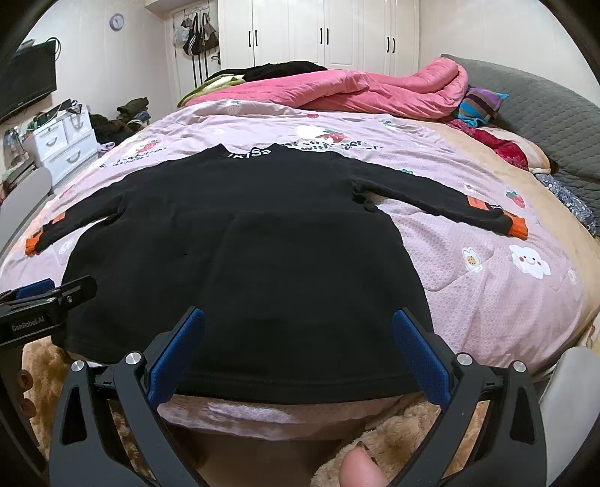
1. Please report the distance between the lens and point x=402, y=190. Measure in cm.
In this image, the depth of point x=402, y=190 is roughly 33.2 cm.
2. Which is closer: point x=252, y=371, point x=401, y=113?
For point x=252, y=371 versus point x=401, y=113, closer to the camera is point x=252, y=371.
3. Point x=135, y=169 or point x=195, y=405, farther from camera?
Of point x=135, y=169 and point x=195, y=405, the more remote from the camera is point x=135, y=169.
4. Need depth of point x=122, y=333 from the camera. Measure in cm.
The depth of point x=122, y=333 is 15.9 cm.
5. Please give distance of point x=122, y=333 from point x=135, y=169. Measure in cm.
The segment joining point x=122, y=333 and point x=135, y=169 has a length of 45.3 cm.
6. i need the depth for point x=159, y=242
Measure in cm.
Measured from the camera, point x=159, y=242 is 23.6 cm away.
